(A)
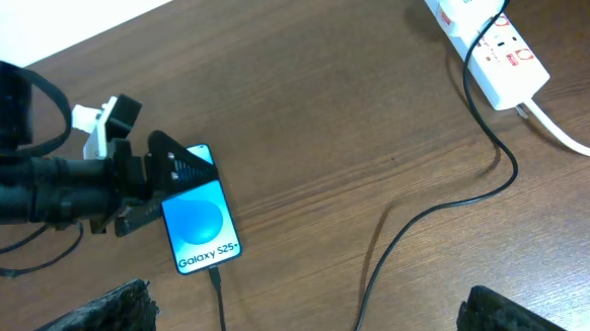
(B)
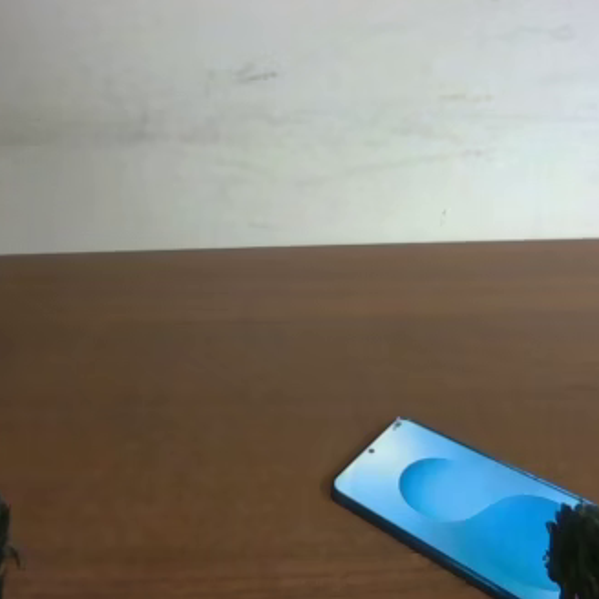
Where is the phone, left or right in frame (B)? Right
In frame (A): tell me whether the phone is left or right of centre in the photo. Left
